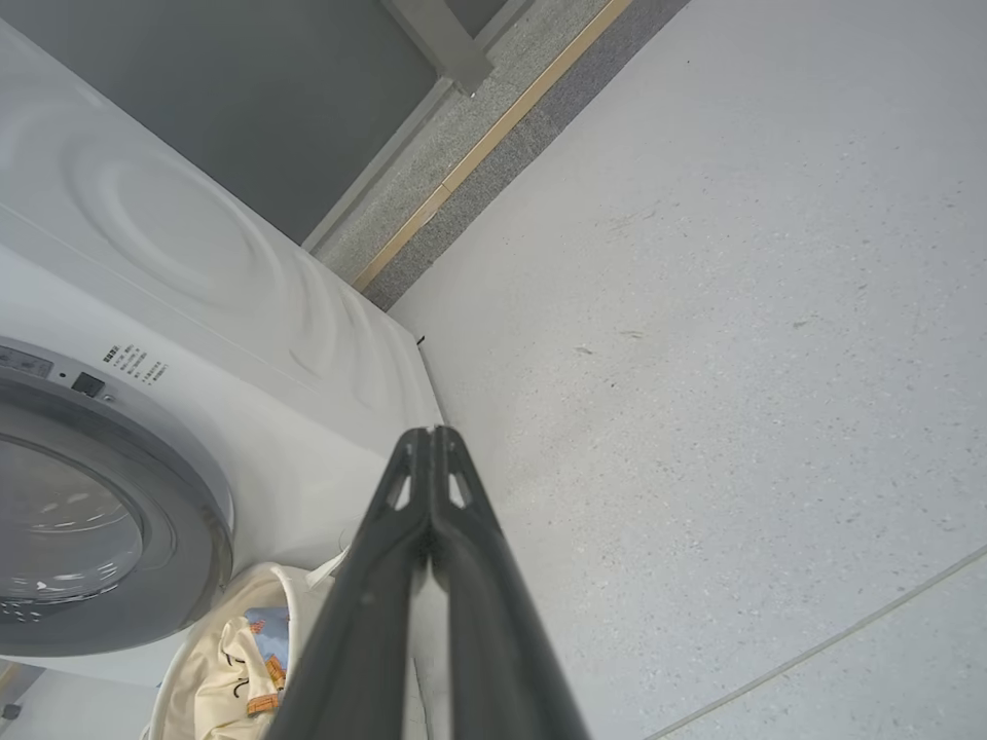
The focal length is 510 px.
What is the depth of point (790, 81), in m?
0.69
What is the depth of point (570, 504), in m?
0.61
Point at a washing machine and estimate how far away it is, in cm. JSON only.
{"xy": [175, 361], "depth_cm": 46.4}
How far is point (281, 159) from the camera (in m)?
1.24
